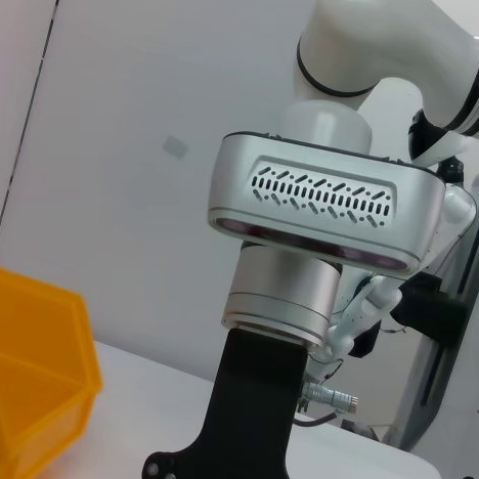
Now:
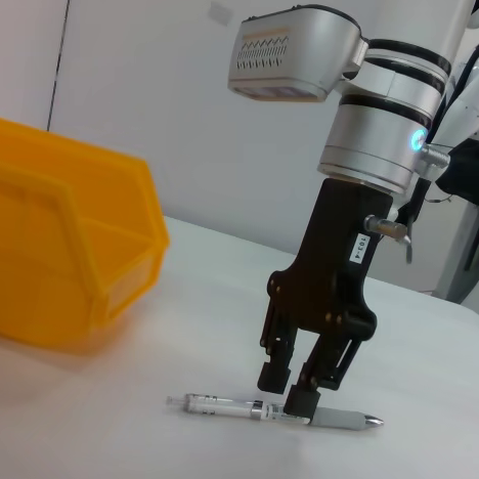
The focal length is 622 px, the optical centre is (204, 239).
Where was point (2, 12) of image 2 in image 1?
out of view
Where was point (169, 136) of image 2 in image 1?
[119, 262]
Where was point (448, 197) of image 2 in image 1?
[403, 328]
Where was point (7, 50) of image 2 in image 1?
out of view
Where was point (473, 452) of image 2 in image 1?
out of view
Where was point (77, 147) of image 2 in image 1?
[9, 279]
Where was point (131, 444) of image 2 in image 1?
out of view
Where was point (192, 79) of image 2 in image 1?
[146, 207]
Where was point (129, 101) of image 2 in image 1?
[80, 226]
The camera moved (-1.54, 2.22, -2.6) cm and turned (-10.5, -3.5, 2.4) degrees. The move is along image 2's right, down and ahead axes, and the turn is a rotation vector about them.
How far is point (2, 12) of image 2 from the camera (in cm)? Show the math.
In image 1: out of view, so can't triangulate
Depth by eye ≈ 66.9 cm
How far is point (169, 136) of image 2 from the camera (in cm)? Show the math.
In image 1: (119, 262)
Lens distortion: small
Corrected for the turn = (119, 262) rotated by (10.5, 3.5, -2.4) degrees = (156, 150)
Shift in y = 150 - 136 = 14 px
Pixels from centre = 150 - 239 = -89 px
Depth = (focal length * move down - pixels from centre * move ahead) / shift = (622 * 2.22 - (-89) * (-2.6)) / 14 = (1380.84 - 231.4) / 14 = 1149.44 / 14 = 82.1 cm
